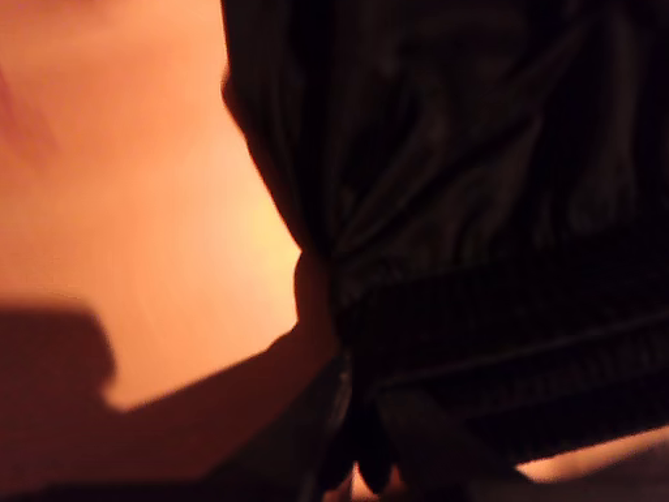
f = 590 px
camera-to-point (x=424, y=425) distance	94 millimetres.
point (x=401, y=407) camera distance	102 millimetres.
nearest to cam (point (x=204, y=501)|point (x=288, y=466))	Point (x=204, y=501).
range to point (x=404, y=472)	85 millimetres.
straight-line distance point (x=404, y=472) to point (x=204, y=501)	37 millimetres.
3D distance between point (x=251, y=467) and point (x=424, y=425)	28 millimetres.
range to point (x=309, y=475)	82 millimetres.
